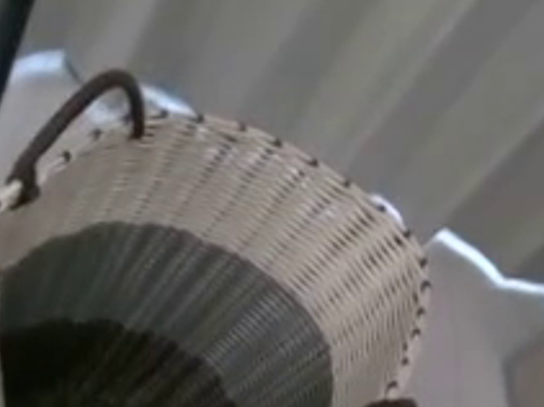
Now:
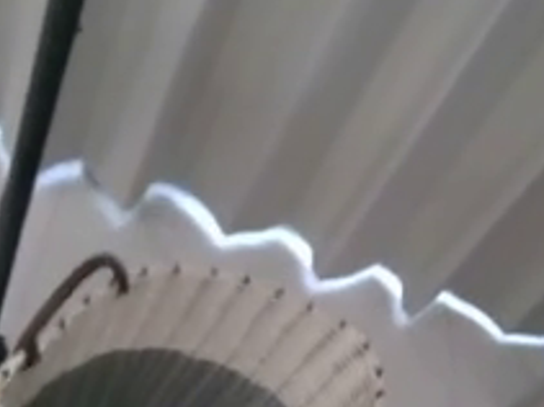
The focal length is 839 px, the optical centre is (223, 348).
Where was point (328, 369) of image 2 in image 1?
[360, 260]
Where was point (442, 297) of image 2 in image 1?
[441, 236]
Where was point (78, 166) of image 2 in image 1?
[59, 58]
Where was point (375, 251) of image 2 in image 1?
[375, 180]
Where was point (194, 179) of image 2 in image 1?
[186, 82]
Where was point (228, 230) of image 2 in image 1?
hidden
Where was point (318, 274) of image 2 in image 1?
hidden
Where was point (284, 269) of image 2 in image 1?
hidden
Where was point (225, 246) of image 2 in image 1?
hidden
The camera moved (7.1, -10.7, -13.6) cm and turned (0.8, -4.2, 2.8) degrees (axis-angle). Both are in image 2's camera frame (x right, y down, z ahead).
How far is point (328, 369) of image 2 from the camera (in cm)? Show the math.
Match in image 1: (360, 260)
Lens distortion: small
Without the rotation = (360, 260) rotated by (-0.8, 4.2, -2.8) degrees = (419, 262)
Disparity in y = 262 - 369 = -107 px
Pixels from centre = 262 - 348 = -86 px
Depth = (focal length * move down - pixels from centre * move ahead) / disparity = (839 * (-10.7) - (-86) * (-13.6)) / (-107) = (-8977.3 - 1169.6) / (-107) = -10146.9 / (-107) = 94.8 cm
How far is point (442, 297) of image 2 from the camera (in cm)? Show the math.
Match in image 1: (441, 236)
Lens distortion: small
Without the rotation = (441, 236) rotated by (-0.8, 4.2, -2.8) degrees = (502, 233)
Disparity in y = 233 - 297 = -64 px
Pixels from centre = 233 - 348 = -115 px
Depth = (focal length * move down - pixels from centre * move ahead) / disparity = (839 * (-10.7) - (-115) * (-13.6)) / (-64) = (-8977.3 - 1564) / (-64) = -10541.3 / (-64) = 164.7 cm
